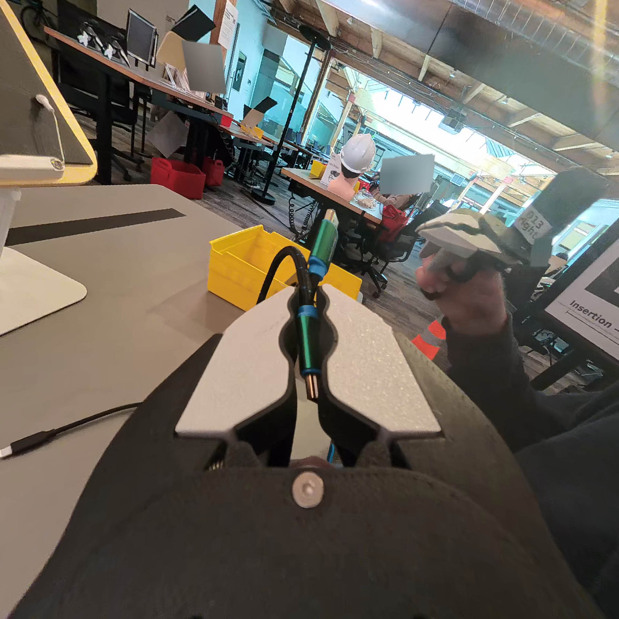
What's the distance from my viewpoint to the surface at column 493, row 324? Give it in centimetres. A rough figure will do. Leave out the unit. 35
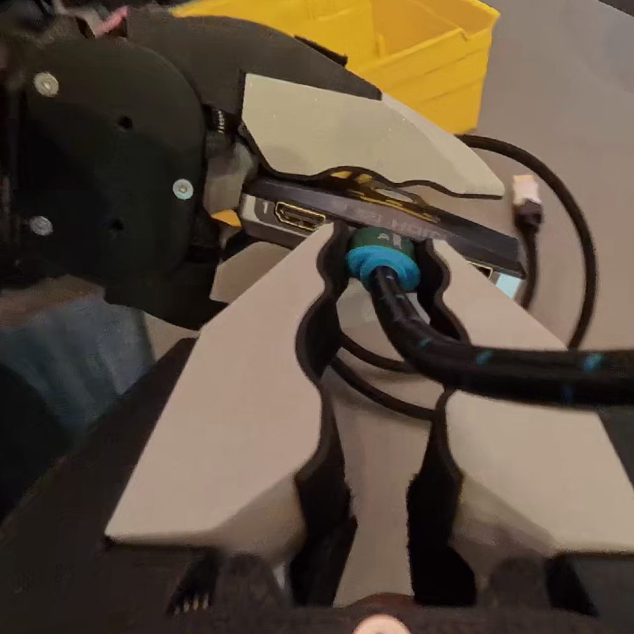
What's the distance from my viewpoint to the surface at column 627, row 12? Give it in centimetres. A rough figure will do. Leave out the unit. 53
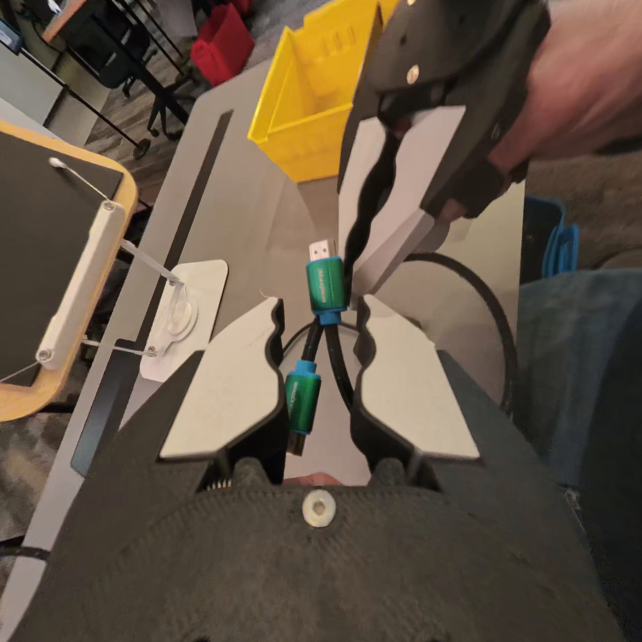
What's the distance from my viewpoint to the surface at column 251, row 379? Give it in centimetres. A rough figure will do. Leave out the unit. 8
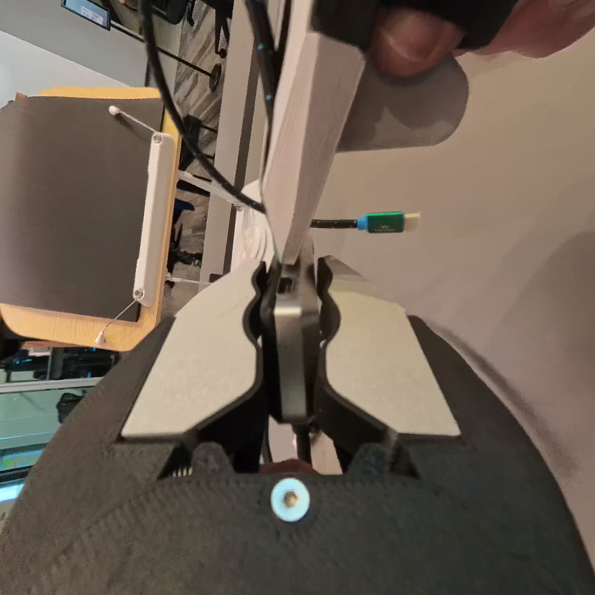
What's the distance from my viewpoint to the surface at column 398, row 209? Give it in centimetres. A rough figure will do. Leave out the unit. 29
